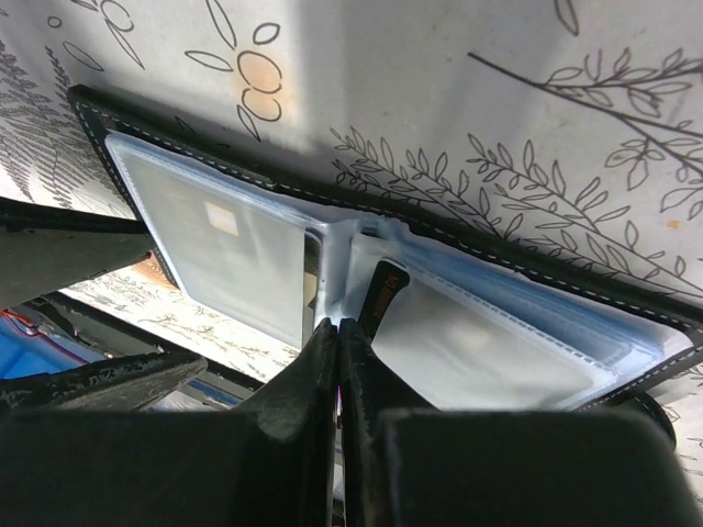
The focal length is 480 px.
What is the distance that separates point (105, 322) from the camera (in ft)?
1.13

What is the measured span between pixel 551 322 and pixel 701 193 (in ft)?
0.13

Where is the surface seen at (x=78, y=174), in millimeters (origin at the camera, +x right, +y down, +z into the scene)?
(-92, -30, 157)

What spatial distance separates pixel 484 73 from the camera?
73 millimetres

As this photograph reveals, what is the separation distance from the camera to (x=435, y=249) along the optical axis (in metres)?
0.11

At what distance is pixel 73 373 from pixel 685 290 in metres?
0.14

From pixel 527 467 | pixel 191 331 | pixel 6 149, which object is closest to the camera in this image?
pixel 527 467

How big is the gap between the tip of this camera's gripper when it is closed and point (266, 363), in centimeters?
11.9

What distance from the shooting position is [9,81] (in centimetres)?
12.8

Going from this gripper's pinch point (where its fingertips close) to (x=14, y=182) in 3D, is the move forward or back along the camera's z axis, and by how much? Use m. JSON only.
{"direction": "forward", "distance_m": 0.038}

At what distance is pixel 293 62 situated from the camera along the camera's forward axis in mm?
86

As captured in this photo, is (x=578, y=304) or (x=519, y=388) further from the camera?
(x=519, y=388)

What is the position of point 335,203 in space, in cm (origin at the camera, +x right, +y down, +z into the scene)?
(-0.4, -1.4, 10.8)

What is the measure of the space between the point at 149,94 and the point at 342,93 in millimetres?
50

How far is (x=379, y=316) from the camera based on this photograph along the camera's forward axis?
5.21 inches

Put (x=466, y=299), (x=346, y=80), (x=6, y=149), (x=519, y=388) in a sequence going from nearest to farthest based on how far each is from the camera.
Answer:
(x=346, y=80)
(x=466, y=299)
(x=519, y=388)
(x=6, y=149)

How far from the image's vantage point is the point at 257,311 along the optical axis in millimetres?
172

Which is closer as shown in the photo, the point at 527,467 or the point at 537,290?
the point at 527,467

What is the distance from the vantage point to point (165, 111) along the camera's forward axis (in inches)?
4.39

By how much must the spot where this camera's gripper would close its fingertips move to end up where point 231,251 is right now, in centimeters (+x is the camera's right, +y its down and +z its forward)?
(-3.2, -2.3, -0.8)

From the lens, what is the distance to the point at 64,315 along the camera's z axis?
14.65 inches

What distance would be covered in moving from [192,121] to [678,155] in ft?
0.32

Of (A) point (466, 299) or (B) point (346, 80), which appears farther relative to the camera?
(A) point (466, 299)

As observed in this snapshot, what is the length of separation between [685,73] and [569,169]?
2.2cm

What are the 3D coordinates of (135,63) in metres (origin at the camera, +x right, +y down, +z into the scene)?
(-0.047, -0.043, 0.102)

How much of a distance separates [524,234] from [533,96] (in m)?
0.03

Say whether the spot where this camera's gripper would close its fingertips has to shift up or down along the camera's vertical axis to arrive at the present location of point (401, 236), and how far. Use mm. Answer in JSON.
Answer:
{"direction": "up", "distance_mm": 26}
